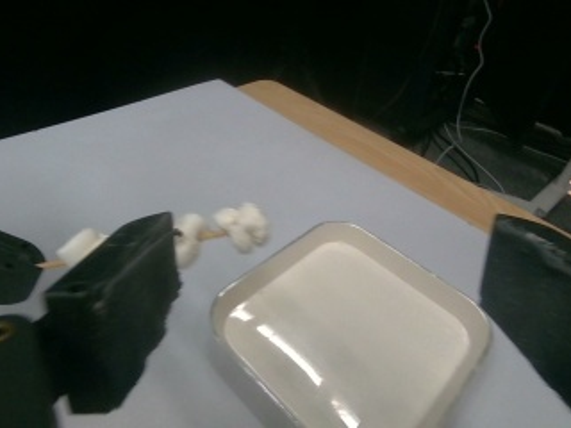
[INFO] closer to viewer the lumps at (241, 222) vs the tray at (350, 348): The lumps
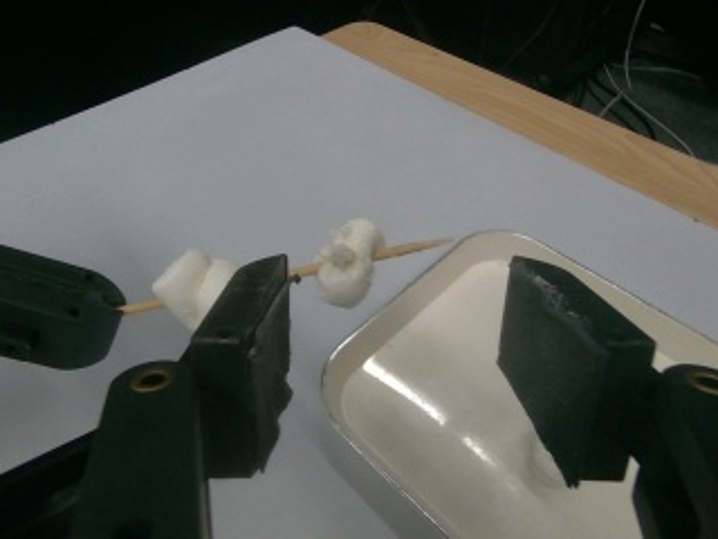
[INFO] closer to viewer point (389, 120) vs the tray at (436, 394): The tray at (436, 394)
